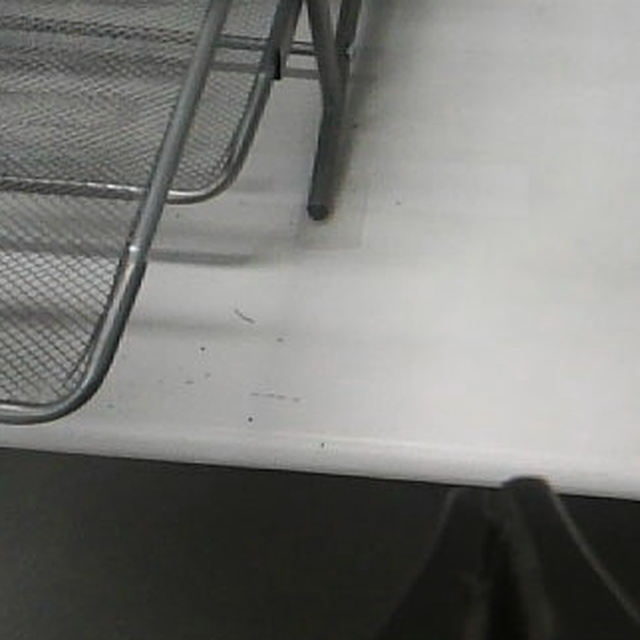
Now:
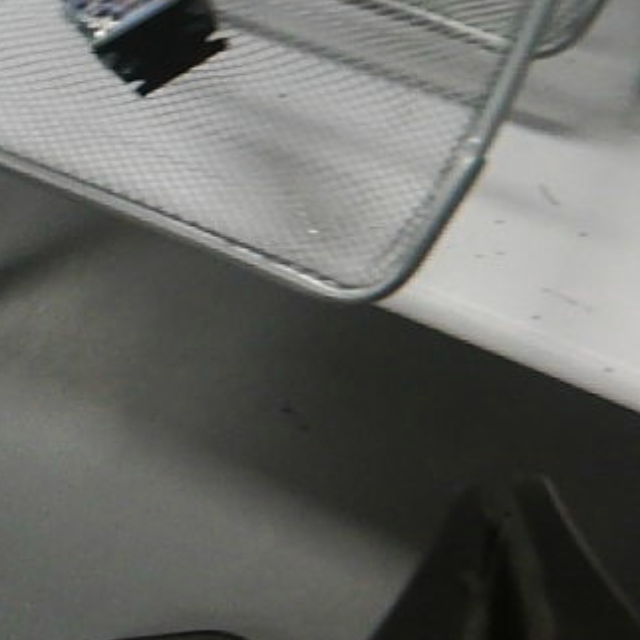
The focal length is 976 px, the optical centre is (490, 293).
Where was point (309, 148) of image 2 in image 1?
[6, 327]
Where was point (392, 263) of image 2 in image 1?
[77, 367]
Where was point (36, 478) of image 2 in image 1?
out of view
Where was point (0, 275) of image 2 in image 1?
out of view
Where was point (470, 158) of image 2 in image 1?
[125, 257]
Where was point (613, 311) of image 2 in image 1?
[318, 397]
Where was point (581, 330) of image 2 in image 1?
[294, 421]
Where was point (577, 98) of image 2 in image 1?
[252, 231]
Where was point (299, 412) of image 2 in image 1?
out of view
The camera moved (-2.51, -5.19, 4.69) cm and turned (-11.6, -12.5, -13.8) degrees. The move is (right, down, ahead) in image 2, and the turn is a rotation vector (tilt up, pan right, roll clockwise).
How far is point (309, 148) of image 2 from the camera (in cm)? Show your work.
In image 1: (6, 327)
Lens distortion: small
Without the rotation = (6, 327) rotated by (11.6, 12.5, 13.8) degrees = (268, 48)
Shift in y = 48 − 148 = -100 px
Pixels from centre = 48 − 293 = -245 px
Depth = (focal length × move down − pixels from centre × move ahead) ÷ shift = (976 × (-5.19) − (-245) × 4.69) ÷ (-100) = (-5065.44 − (-1149.05)) ÷ (-100) = -3916.39 ÷ (-100) = 39.2 cm
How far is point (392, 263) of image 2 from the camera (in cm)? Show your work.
In image 1: (77, 367)
Lens distortion: small
Without the rotation = (77, 367) rotated by (11.6, 12.5, 13.8) degrees = (323, 100)
Shift in y = 100 − 263 = -163 px
Pixels from centre = 100 − 293 = -193 px
Depth = (focal length × move down − pixels from centre × move ahead) ÷ shift = (976 × (-5.19) − (-193) × 4.69) ÷ (-163) = (-5065.44 − (-905.17)) ÷ (-163) = -4160.27 ÷ (-163) = 25.5 cm
